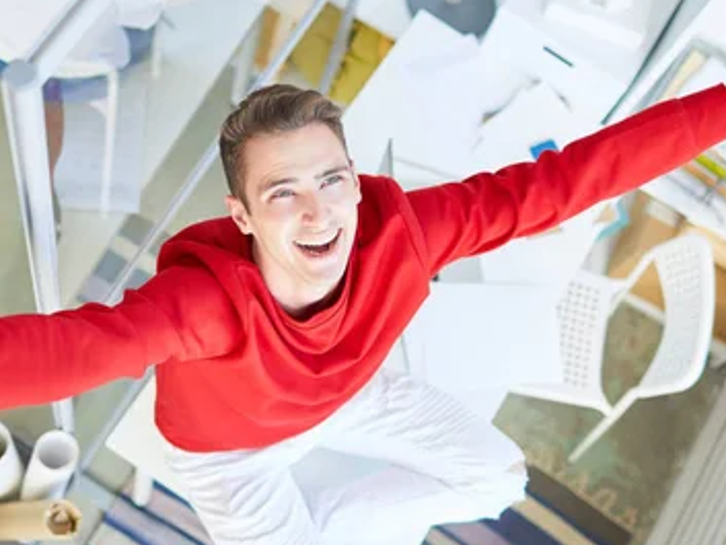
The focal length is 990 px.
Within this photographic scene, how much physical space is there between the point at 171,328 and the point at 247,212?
209 mm

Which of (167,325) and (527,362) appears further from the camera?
(527,362)

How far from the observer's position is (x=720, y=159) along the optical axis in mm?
2484

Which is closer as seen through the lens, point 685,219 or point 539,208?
point 539,208

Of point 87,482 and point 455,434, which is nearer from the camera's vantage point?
point 455,434

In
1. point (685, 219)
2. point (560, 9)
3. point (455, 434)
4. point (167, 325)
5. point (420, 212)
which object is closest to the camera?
point (167, 325)

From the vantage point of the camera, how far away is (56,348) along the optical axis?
3.84ft

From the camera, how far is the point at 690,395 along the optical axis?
2940mm

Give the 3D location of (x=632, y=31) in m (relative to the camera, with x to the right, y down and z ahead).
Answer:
(0.61, -0.55, 2.24)

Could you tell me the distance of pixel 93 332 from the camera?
1.21m

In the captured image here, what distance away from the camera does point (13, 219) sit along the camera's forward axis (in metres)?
2.67

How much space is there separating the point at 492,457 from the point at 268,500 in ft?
1.48

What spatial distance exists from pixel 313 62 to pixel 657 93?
90 cm

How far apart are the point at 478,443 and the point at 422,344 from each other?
249 mm

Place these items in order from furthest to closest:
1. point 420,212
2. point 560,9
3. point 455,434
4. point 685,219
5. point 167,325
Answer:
point 685,219 → point 560,9 → point 455,434 → point 420,212 → point 167,325

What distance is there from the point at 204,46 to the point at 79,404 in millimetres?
1062

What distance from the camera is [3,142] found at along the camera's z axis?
2.74 m

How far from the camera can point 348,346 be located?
1566 mm

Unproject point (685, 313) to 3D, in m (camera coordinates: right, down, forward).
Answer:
(0.73, 0.09, 2.26)

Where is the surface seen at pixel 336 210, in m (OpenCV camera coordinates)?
(-0.04, -0.09, 1.40)

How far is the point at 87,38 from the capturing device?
1.28 meters

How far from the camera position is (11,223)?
105 inches

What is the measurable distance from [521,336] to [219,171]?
1204 millimetres
